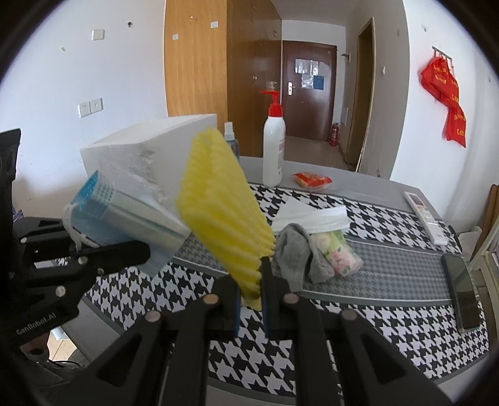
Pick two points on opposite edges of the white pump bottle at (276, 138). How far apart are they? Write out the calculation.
Actual span: about 4.4 cm
Endpoints: (262, 139), (285, 138)
Span in the image = sqrt((285 - 262)^2 + (139 - 138)^2) = 23 px
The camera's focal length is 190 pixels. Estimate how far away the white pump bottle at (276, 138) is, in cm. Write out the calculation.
Depth = focal length * actual span / span in the image = 190 * 4.4 / 23 = 36.3 cm
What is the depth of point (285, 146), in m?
3.07
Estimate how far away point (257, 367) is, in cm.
13.7
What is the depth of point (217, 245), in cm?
7.6
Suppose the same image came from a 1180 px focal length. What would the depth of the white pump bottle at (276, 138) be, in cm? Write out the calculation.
Depth = focal length * actual span / span in the image = 1180 * 4.4 / 23 = 225.7 cm
